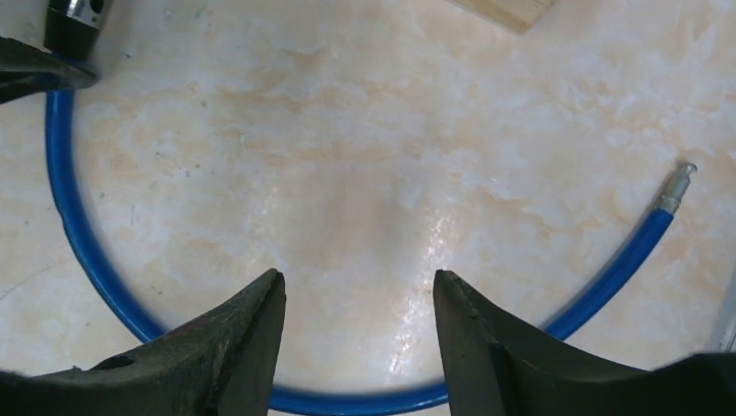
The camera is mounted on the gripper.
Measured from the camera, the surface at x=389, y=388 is 274 mm away.
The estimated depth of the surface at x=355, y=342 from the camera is 272 mm.
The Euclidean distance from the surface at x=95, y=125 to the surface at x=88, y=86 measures 22 mm.
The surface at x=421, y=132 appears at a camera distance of 264 mm.
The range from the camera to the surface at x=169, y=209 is 268 mm.
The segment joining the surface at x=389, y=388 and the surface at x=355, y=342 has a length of 36 mm.
